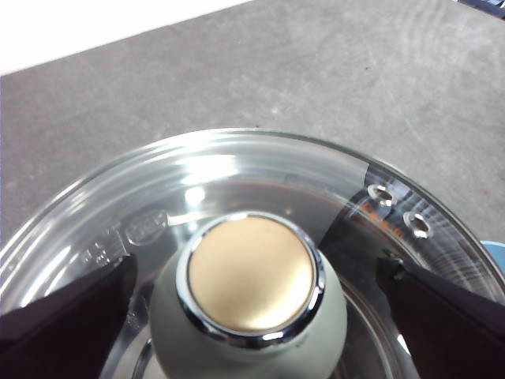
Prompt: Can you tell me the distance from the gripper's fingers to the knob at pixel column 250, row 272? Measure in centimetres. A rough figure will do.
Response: roughly 2 centimetres

